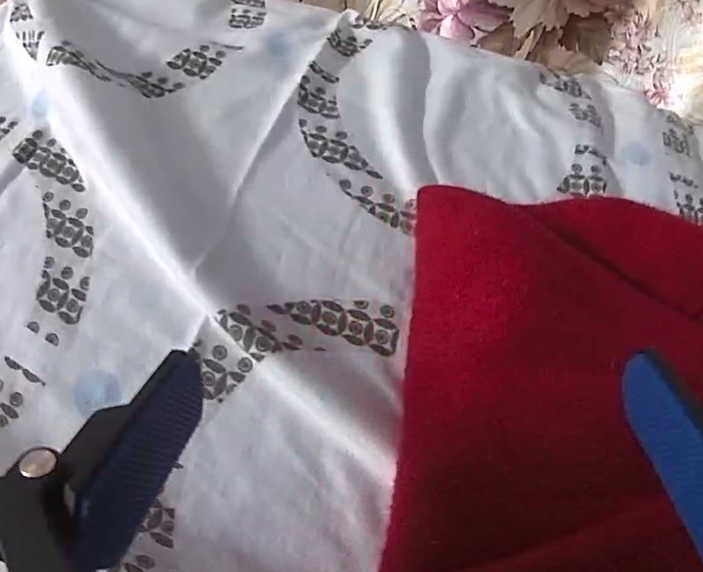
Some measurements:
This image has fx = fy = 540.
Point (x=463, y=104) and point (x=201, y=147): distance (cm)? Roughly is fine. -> Roughly 13 cm
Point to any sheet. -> (x=61, y=164)
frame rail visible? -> Nope
